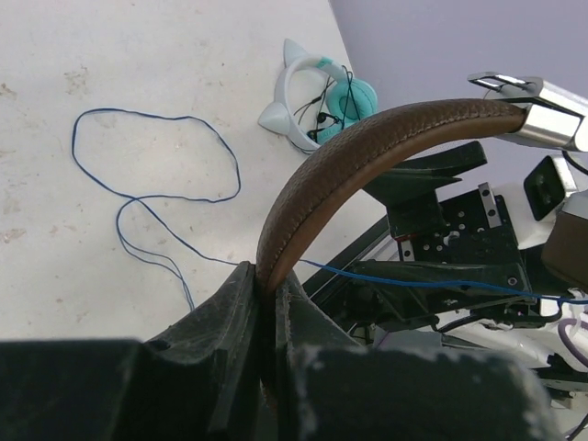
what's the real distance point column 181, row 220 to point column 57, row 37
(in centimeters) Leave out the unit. 23.0
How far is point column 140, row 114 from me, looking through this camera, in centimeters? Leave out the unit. 45.4
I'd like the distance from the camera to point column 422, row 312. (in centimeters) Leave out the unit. 32.9
